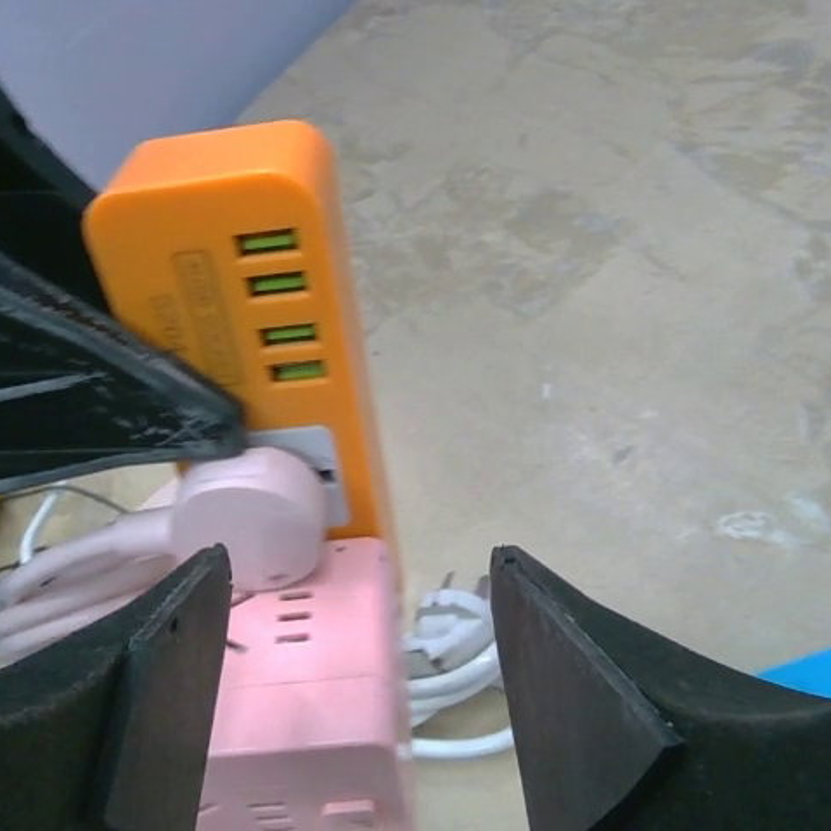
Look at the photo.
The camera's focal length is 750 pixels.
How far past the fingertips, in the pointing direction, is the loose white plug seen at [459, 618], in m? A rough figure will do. 0.08 m
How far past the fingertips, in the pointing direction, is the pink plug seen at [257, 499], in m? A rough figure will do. 0.02 m
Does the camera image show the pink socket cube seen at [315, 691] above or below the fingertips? below
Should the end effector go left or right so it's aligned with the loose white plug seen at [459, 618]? right
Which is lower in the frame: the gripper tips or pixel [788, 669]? pixel [788, 669]
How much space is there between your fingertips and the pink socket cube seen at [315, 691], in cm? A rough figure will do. 4 cm
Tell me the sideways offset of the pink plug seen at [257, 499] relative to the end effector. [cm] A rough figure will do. 2 cm to the left
